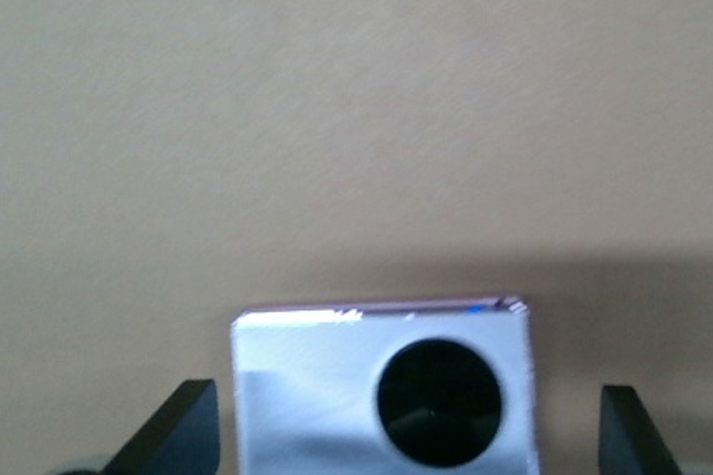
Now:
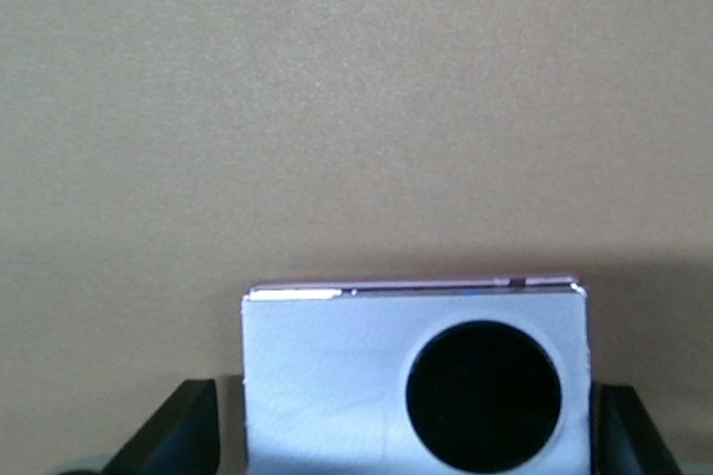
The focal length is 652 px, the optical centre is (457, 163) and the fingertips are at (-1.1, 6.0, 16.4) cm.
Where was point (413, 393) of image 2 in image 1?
[381, 399]
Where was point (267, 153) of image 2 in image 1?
[260, 166]
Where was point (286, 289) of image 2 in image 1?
[272, 312]
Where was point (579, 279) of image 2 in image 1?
[526, 298]
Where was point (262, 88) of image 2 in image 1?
[255, 102]
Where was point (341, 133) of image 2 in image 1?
[331, 146]
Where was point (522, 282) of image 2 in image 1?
[473, 305]
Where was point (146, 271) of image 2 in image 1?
[145, 276]
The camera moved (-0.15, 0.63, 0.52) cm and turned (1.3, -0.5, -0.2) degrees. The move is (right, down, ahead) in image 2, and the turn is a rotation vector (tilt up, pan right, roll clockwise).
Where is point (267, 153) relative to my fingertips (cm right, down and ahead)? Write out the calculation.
In image 1: (260, 166)
Lens distortion: small
Corrected for the turn = (260, 166) rotated by (-1.3, 0.5, 0.2) degrees = (266, 180)
Parallax in y = 180 - 153 = 27 px
Pixels from centre = 180 - 163 = 17 px
Depth = (focal length · move down - pixels from centre · move ahead) / parallax = (652 · 0.63 - 17 · 0.52) / 27 = (410.76 - 8.84) / 27 = 401.92 / 27 = 14.9 cm
Right of the camera = (x - centre x) · depth / focal length = (267 - 457) · 14.9 / 652 = -4.3 cm
Down from the camera = (y - centre y) · depth / focal length = (153 - 163) · 14.9 / 652 = -0.2 cm
From the fingertips = (right, down, depth) - fingertips = (-4.3, -0.2, 14.9) - (-1.1, 6.0, 16.4) = (-3.2, -6.2, -1.5) cm
Would closing now pinch that exact spot? no
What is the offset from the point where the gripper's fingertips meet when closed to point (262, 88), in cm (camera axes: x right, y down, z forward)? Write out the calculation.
In image 1: (255, 102)
Lens distortion: small
Corrected for the turn = (255, 102) rotated by (-1.3, 0.5, 0.2) degrees = (262, 116)
Parallax in y = 116 - 88 = 28 px
Pixels from centre = 116 - 163 = -47 px
Depth = (focal length · move down - pixels from centre · move ahead) / parallax = (652 · 0.63 - (-47) · 0.52) / 28 = (410.76 - (-24.44)) / 28 = 435.2 / 28 = 15.5 cm
Right of the camera = (x - centre x) · depth / focal length = (262 - 457) · 15.5 / 652 = -4.6 cm
Down from the camera = (y - centre y) · depth / focal length = (88 - 163) · 15.5 / 652 = -1.8 cm
From the fingertips = (right, down, depth) - fingertips = (-4.6, -1.8, 15.5) - (-1.1, 6.0, 16.4) = (-3.5, -7.8, -0.9) cm
Would closing now pinch that exact spot? no
